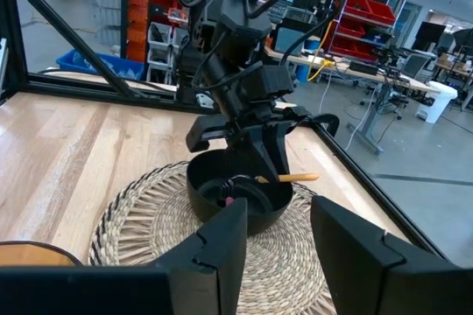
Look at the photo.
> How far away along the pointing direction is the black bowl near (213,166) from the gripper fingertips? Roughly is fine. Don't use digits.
thirty-four centimetres
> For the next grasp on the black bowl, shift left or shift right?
left
